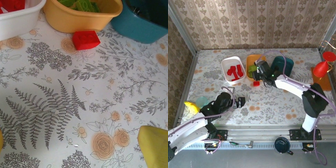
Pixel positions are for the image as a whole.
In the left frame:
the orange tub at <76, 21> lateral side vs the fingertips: right
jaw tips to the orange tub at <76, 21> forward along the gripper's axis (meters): 0.21
